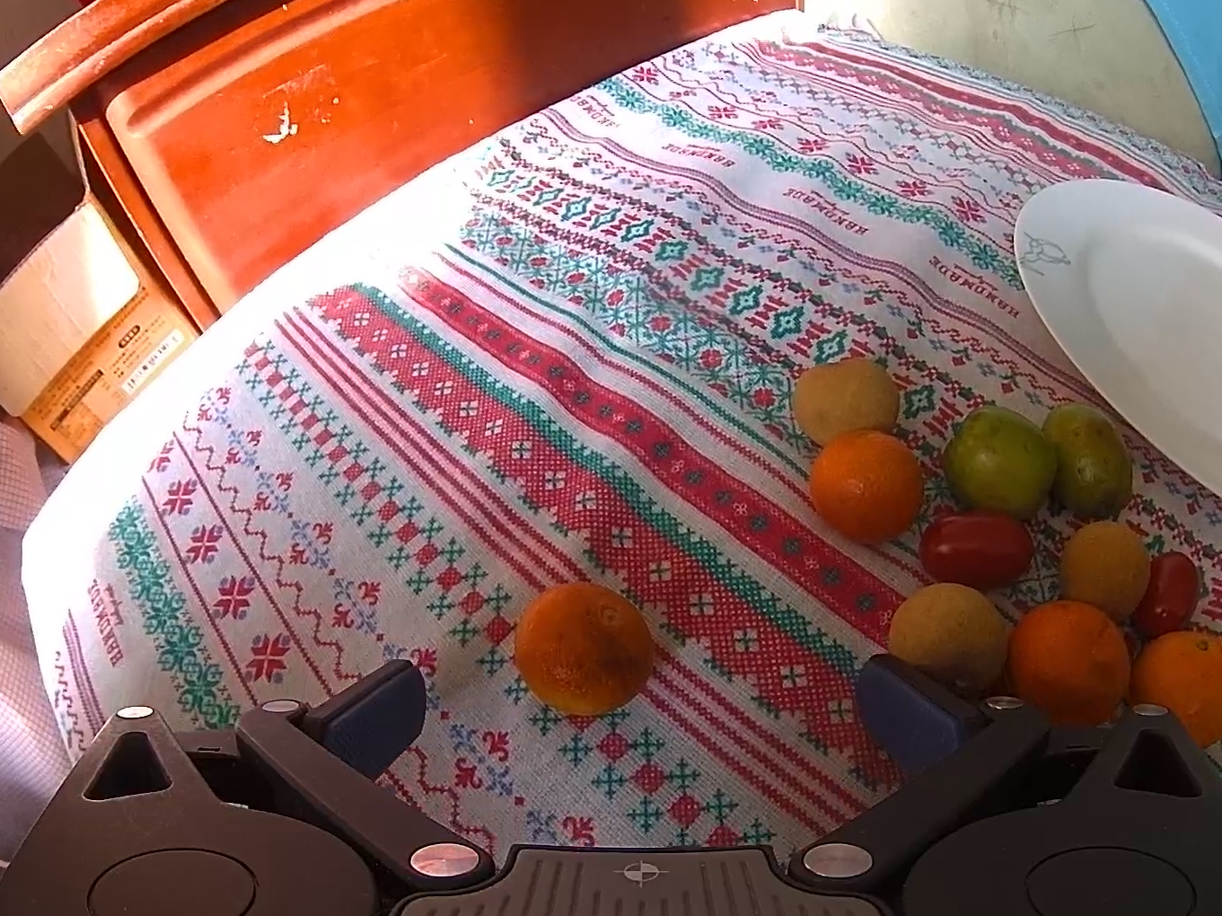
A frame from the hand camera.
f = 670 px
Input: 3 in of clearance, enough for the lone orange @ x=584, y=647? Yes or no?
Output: Yes
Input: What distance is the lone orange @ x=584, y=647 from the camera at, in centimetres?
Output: Roughly 13.7 cm
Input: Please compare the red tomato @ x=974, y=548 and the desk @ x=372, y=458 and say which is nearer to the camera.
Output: The red tomato
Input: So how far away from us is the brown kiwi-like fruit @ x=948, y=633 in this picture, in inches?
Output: Roughly 5.4 in
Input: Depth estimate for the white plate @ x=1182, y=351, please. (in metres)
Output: Roughly 0.190 m
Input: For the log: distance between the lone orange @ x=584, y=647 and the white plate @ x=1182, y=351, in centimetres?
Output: Roughly 24.0 cm
